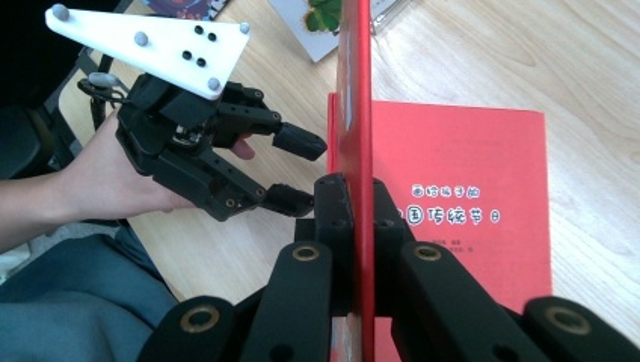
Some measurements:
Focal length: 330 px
The distance from the surface at (200, 196) to the surface at (109, 315) is 217 mm.
The distance from the surface at (239, 33) to the surface at (381, 50) is 172 mm.
The distance from the surface at (352, 251) to the surface at (593, 32) is 314 mm.
The z-distance from the camera to the surface at (109, 315) is 316 mm.
The surface at (352, 251) has a depth from the camera of 80 mm.
